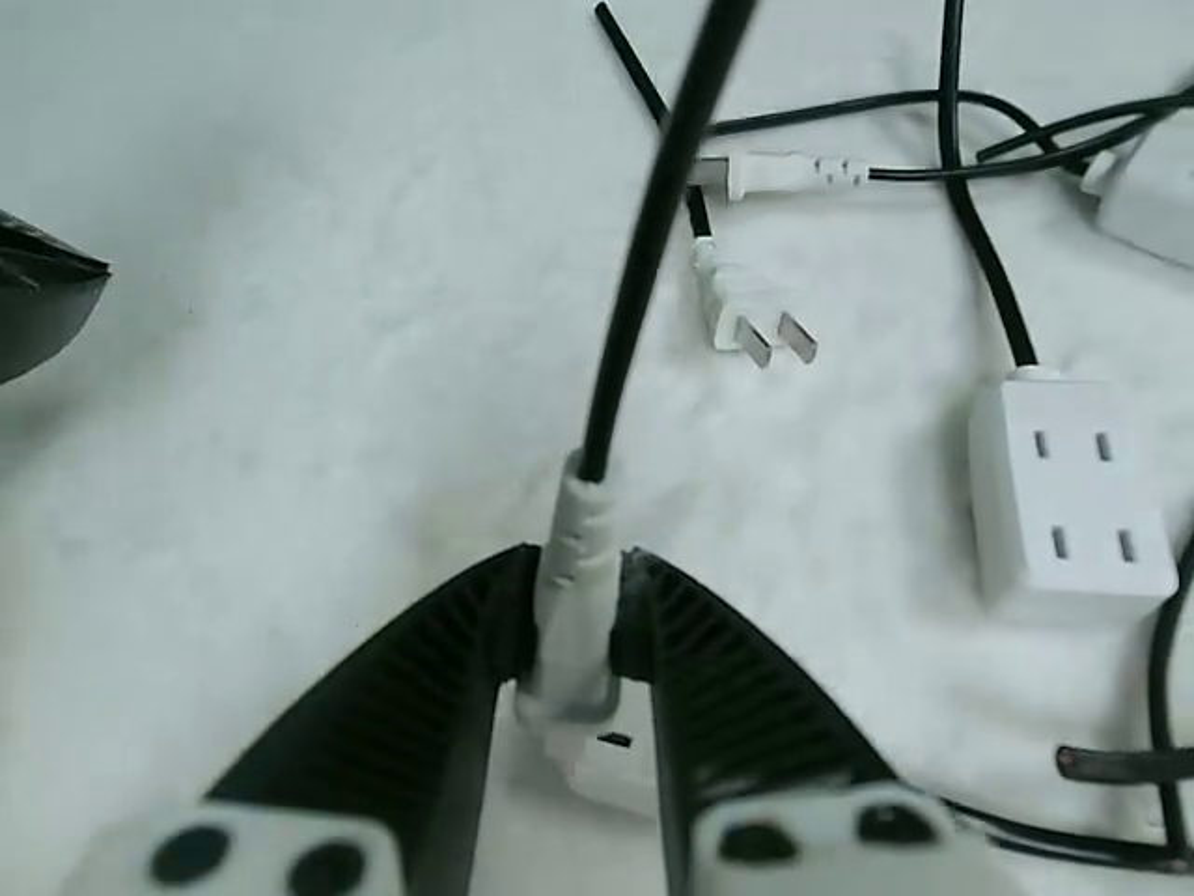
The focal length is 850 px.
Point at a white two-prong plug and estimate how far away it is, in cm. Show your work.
Position in the image: (743, 312)
Opposite edges: (717, 347), (766, 284)
Size in the image = √((766 − 717)² + (347 − 284)²) = 80 px
True size ≈ 2.1 cm
Depth = focal length × true size / size in the image = 850 × 2.1 / 80 = 22.3 cm
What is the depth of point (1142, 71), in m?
0.26
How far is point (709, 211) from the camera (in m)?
0.25
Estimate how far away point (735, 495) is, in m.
0.20
